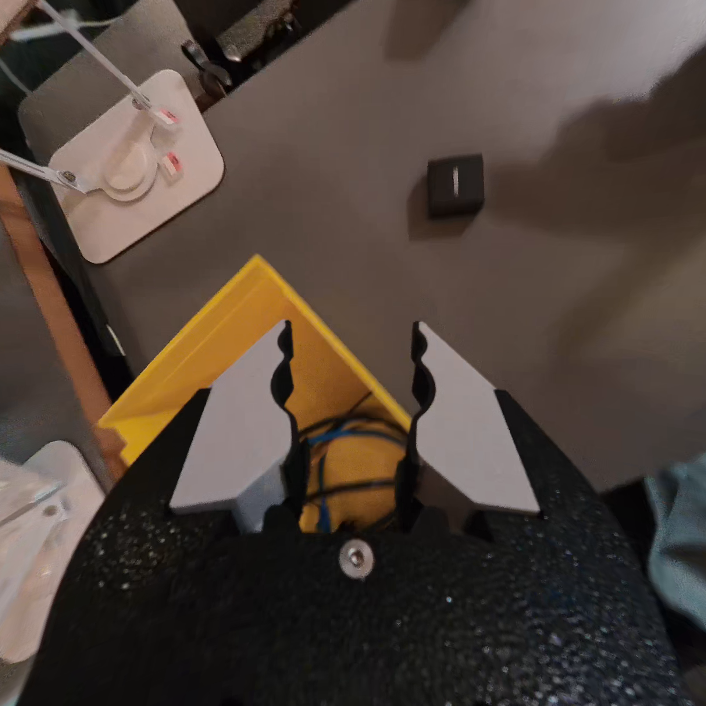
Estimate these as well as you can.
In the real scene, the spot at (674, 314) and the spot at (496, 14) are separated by 14 inches, point to point.
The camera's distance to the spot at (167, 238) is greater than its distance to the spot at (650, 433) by 4 inches.
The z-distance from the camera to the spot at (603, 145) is 11 inches.
